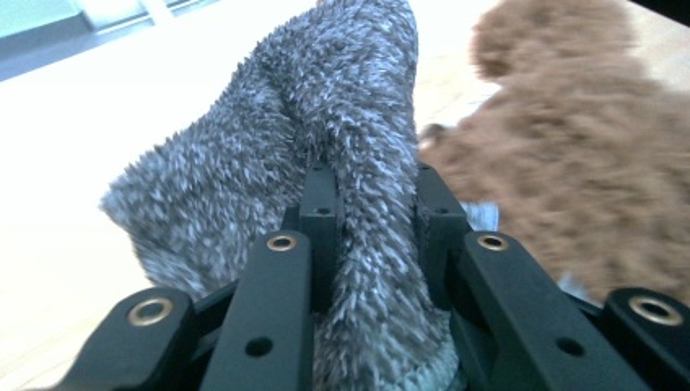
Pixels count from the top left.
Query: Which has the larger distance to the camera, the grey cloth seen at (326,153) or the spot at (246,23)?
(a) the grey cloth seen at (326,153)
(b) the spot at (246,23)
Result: b
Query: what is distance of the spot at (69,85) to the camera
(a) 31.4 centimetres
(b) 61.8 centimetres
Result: a
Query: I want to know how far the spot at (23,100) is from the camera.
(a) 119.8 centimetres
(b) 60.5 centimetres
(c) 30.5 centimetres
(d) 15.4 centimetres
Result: c
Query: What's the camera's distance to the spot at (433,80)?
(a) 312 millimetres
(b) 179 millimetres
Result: a
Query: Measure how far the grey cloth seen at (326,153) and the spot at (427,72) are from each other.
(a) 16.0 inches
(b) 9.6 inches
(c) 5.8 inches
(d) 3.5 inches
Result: b
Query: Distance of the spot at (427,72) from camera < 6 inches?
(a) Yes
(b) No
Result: b
